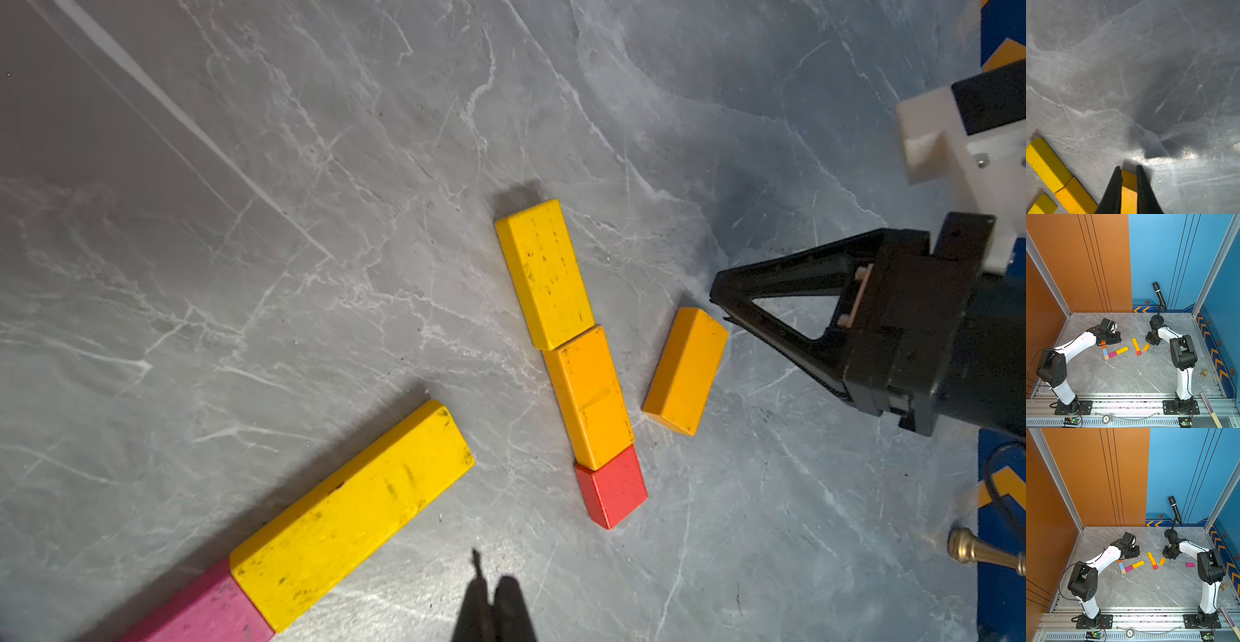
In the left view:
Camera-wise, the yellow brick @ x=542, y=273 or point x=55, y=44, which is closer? The closer one is point x=55, y=44.
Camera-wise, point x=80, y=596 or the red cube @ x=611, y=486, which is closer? The closer one is point x=80, y=596.
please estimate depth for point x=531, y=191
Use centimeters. It's about 23.5 cm away.
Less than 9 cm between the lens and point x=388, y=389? No.
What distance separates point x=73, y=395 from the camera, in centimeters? I'd estimate 15.0 cm.
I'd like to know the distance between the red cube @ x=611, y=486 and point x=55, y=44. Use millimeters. About 265 mm.
